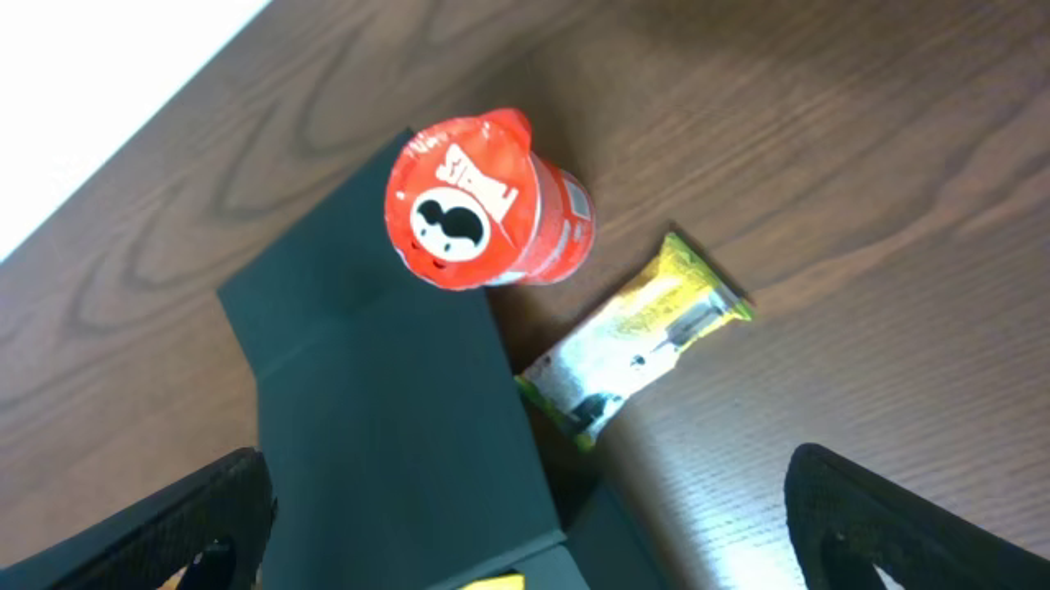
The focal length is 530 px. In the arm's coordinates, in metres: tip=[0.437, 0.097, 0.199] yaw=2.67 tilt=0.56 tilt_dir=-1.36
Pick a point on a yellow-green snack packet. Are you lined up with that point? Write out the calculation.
Yellow-green snack packet: at (676, 302)
Spot straight below the gripper: (655, 362)
Gap right in the image ≈ 0.010 m
Gap up in the image ≈ 0.030 m
Image right, in the arm's axes = (cos(yaw), sin(yaw)) = (cos(2.67), sin(2.67)) = (-0.891, 0.454)
Image up, in the arm's axes = (-sin(yaw), cos(yaw)) = (-0.454, -0.891)
Move = gap right × image right + gap up × image up = 0.010 × (-0.891, 0.454) + 0.030 × (-0.454, -0.891) = (-0.023, -0.022) m
New position = tip + move = (0.437, 0.097) + (-0.023, -0.022) = (0.414, 0.075) m
Distance to move = √((-0.023)² + (-0.022)²) = 0.032 m
Lined up (within 0.02 m)? 0.032 ≥ 0.02, so no
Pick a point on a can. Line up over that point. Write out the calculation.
Can: at (489, 212)
Spot straight below the gripper: (655, 362)
Gap right in the image ≈ -0.056 m
Gap up in the image ≈ 0.067 m
Image right, in the arm's axes = (cos(yaw), sin(yaw)) = (cos(2.67), sin(2.67)) = (-0.891, 0.454)
Image up, in the arm's axes = (-sin(yaw), cos(yaw)) = (-0.454, -0.891)
Move = gap right × image right + gap up × image up = -0.056 × (-0.891, 0.454) + 0.067 × (-0.454, -0.891) = (0.019, -0.085) m
New position = tip + move = (0.437, 0.097) + (0.019, -0.085) = (0.456, 0.012) m
Distance to move = √(0.019² + (-0.085)²) = 0.087 m
Lined up to begin with (within 0.02 m)? 0.087 ≥ 0.02, so no
